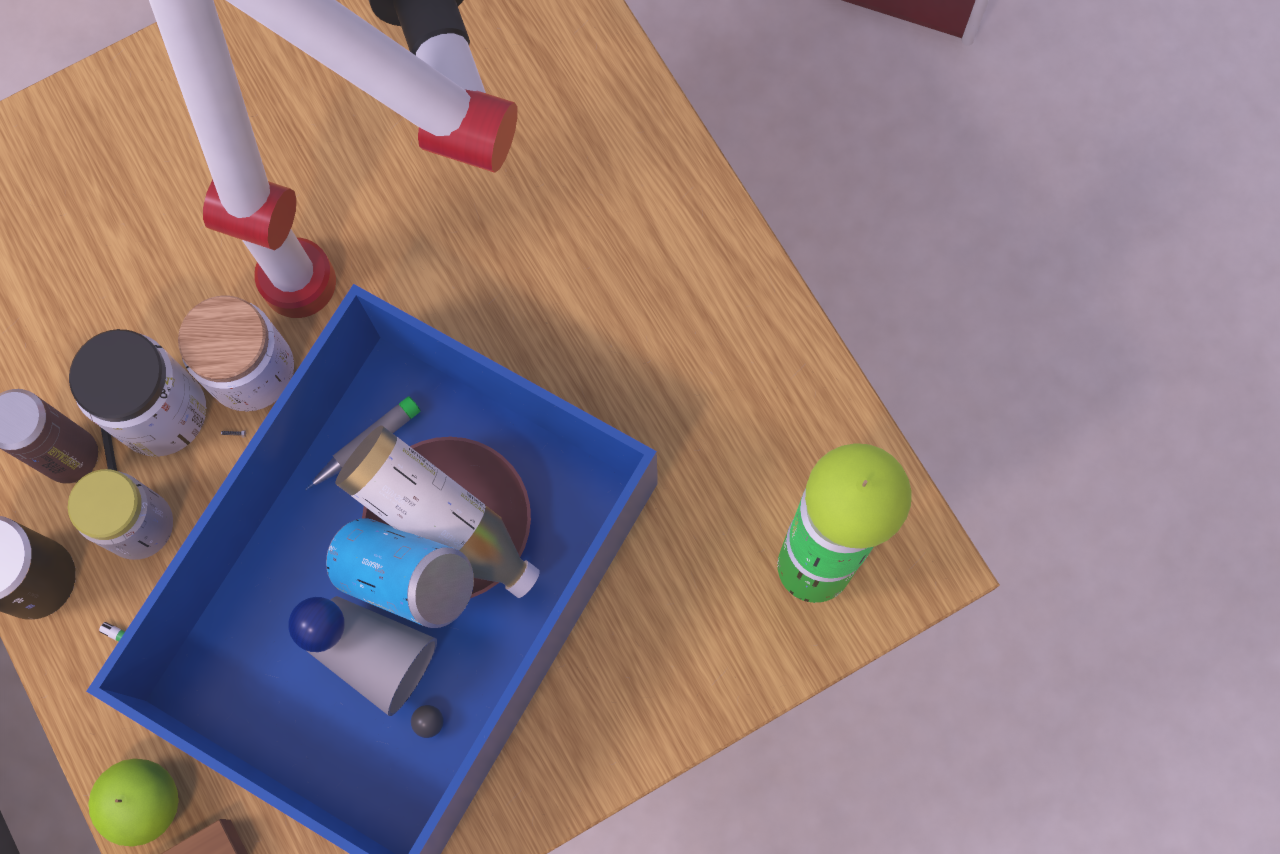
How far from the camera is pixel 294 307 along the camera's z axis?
4.719 feet

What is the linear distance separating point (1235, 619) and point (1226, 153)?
654 millimetres

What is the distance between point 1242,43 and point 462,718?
1.556 metres

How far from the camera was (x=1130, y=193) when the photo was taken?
218.0cm

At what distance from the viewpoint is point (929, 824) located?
1.967 meters

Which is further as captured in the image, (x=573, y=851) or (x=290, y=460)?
(x=573, y=851)

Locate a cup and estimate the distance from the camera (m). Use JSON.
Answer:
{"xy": [378, 656], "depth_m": 1.310}

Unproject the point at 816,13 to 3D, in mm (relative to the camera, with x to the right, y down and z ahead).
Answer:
(254, -596, 2261)

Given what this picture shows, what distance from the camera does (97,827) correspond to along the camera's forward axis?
1.302 metres

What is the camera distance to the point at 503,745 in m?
1.359

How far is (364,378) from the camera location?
1449 millimetres

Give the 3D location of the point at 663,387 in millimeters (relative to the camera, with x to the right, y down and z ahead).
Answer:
(22, -36, 1445)

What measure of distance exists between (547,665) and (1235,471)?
1.135m

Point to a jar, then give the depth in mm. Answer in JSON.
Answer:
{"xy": [120, 514], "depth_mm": 1322}

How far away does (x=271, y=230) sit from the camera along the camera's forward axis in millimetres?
1285

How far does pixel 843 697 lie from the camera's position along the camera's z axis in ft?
6.592

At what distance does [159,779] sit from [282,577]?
201mm

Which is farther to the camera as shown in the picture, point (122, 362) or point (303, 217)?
point (303, 217)

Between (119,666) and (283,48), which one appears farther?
(283,48)
